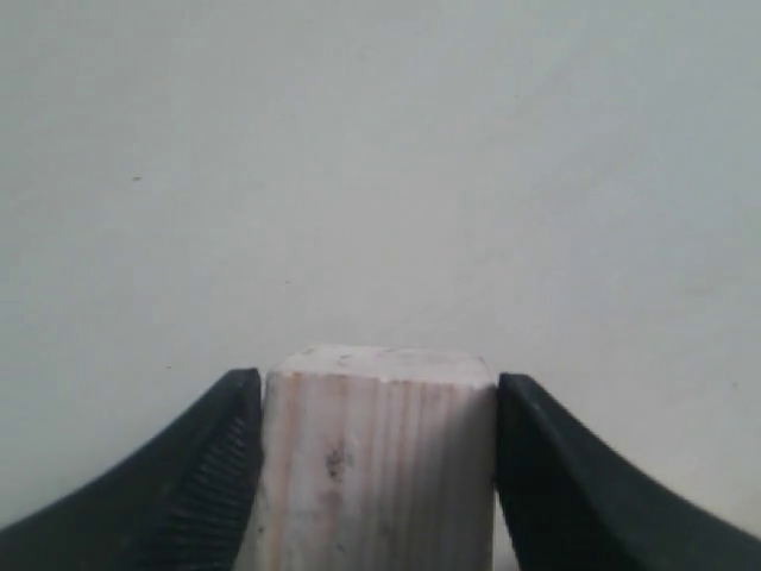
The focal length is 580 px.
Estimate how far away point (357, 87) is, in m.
0.197
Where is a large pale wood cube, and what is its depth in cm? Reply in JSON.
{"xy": [378, 434], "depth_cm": 11.5}
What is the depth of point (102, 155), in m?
0.216
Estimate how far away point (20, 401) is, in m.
0.221
